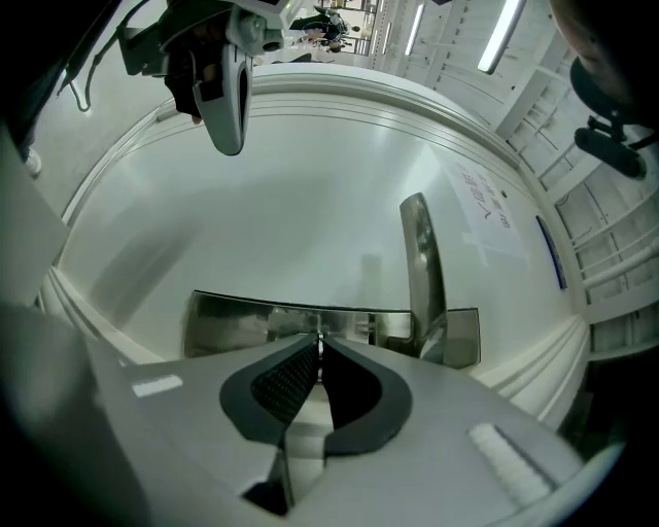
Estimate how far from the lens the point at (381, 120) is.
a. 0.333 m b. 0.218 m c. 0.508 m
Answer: a
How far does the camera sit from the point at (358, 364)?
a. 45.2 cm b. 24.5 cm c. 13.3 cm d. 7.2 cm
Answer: d
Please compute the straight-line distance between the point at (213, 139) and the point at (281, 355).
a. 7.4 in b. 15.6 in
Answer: a
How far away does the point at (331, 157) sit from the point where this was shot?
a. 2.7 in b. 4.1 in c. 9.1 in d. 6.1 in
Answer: c
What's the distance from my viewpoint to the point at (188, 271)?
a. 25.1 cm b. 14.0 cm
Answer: b
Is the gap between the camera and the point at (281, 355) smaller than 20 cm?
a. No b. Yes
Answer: b
